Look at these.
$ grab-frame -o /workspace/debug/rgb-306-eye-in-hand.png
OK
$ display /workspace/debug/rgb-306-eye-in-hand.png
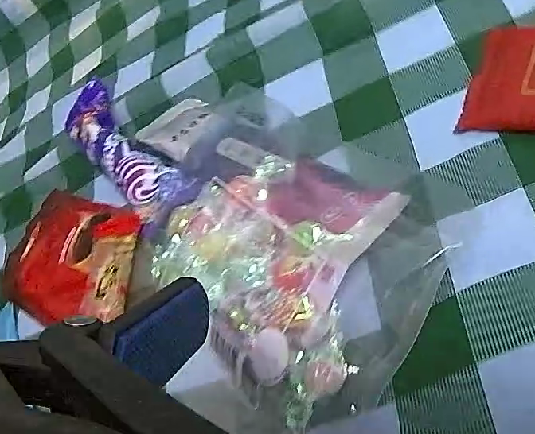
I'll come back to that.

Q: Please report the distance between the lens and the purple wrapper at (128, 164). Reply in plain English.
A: Around 28.9 cm.
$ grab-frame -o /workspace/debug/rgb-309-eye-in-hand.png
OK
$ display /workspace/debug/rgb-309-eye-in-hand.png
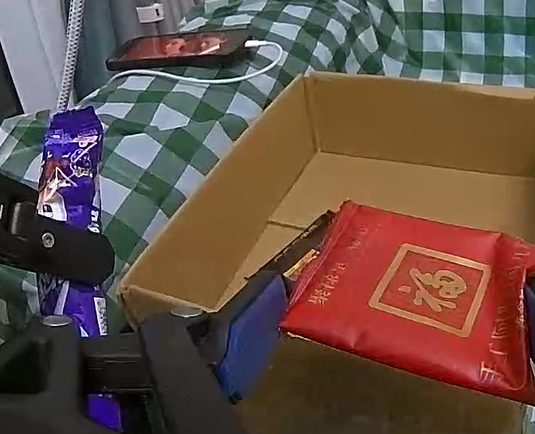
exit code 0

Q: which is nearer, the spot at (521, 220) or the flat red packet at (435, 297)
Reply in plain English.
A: The flat red packet at (435, 297), it seems.
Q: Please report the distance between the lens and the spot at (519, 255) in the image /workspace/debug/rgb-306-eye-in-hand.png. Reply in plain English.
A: It's 16.9 cm away.
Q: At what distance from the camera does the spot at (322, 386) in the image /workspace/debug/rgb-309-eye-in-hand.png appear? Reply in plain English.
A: 35.7 cm.
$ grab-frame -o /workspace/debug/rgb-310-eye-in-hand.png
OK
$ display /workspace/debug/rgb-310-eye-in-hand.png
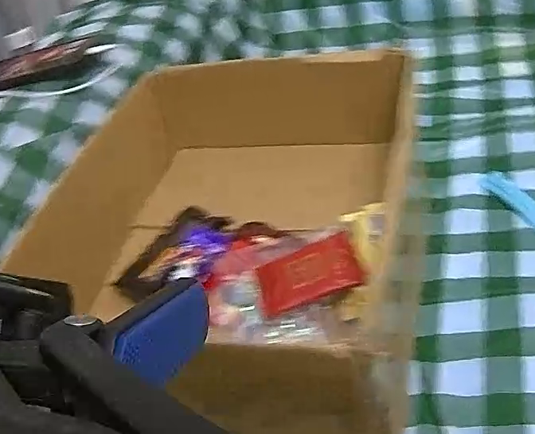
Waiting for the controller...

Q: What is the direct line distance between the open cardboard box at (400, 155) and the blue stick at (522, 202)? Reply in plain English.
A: It comes to 17.5 cm.
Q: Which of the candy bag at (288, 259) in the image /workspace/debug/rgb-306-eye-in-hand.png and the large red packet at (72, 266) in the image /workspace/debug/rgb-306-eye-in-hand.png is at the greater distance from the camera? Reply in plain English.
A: The large red packet is more distant.
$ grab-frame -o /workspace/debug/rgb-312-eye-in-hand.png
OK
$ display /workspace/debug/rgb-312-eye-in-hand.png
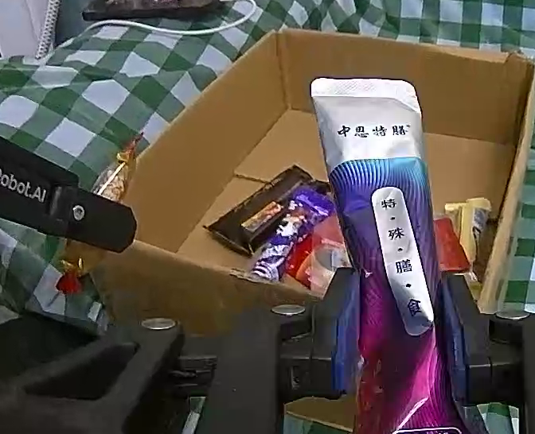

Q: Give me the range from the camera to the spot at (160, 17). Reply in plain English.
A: Depth: 59.8 cm.
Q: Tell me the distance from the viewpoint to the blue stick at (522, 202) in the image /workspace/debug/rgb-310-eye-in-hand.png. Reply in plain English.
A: 50.4 cm.
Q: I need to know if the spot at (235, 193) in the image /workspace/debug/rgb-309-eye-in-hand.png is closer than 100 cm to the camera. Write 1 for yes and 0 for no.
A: 1
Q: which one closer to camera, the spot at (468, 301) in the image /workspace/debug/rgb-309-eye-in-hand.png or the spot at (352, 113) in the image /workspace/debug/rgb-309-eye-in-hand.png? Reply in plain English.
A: The spot at (468, 301) in the image /workspace/debug/rgb-309-eye-in-hand.png.
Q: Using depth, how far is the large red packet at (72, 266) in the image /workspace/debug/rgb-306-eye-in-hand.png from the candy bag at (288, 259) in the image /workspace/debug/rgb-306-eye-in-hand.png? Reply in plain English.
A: approx 13.4 cm
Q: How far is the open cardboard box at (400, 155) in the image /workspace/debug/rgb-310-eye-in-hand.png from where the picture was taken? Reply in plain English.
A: 40.0 cm, roughly.
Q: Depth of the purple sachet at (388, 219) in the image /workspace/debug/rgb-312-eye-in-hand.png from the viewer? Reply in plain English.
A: It's 13.1 cm away.
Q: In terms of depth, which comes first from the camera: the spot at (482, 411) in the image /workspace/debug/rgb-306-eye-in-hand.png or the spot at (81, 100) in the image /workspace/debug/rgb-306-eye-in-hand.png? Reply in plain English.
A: The spot at (482, 411) in the image /workspace/debug/rgb-306-eye-in-hand.png is closer to the camera.
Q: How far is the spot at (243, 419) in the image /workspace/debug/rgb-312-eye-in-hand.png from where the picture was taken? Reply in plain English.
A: Close to 7.0 cm.
